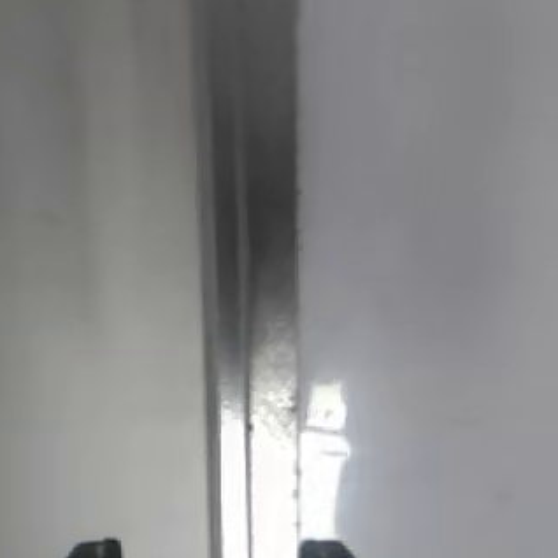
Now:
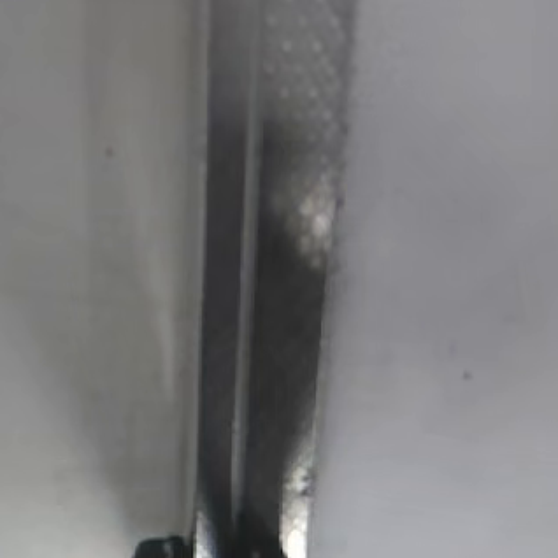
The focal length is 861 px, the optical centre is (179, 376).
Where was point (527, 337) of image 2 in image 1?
[450, 305]
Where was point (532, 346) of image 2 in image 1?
[454, 311]
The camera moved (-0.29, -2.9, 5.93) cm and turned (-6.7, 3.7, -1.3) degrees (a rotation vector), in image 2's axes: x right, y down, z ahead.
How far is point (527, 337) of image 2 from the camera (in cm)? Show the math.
In image 1: (450, 305)
Lens distortion: small
Without the rotation = (450, 305) rotated by (6.7, -3.7, 1.3) degrees = (396, 210)
Disparity in x = 396 − 527 = -131 px
Pixels from centre = 396 − 179 = 217 px
Depth = (focal length × move right − pixels from centre × move ahead) ÷ disparity = (861 × (-0.29) − 217 × 5.93) ÷ (-131) = (-249.69 − 1286.81) ÷ (-131) = -1536.5 ÷ (-131) = 11.7 cm
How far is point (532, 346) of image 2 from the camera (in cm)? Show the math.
In image 1: (454, 311)
Lens distortion: small
Without the rotation = (454, 311) rotated by (6.7, -3.7, 1.3) degrees = (400, 216)
Disparity in x = 400 − 532 = -132 px
Pixels from centre = 400 − 179 = 221 px
Depth = (focal length × move right − pixels from centre × move ahead) ÷ disparity = (861 × (-0.29) − 221 × 5.93) ÷ (-132) = (-249.69 − 1310.53) ÷ (-132) = -1560.22 ÷ (-132) = 11.8 cm
